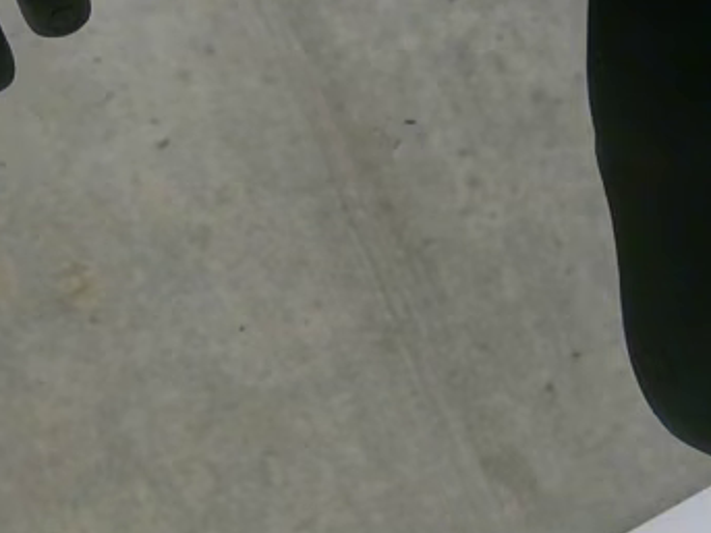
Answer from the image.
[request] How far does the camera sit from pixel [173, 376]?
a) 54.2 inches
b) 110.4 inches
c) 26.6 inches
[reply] c
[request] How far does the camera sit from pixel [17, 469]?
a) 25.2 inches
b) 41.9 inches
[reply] a
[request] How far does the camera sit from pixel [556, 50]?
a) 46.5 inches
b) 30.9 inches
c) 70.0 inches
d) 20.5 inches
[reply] b
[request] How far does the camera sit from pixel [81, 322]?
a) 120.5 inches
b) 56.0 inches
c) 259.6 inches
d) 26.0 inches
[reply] d
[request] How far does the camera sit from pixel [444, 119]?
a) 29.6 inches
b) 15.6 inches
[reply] a
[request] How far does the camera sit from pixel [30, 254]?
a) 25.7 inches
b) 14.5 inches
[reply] a
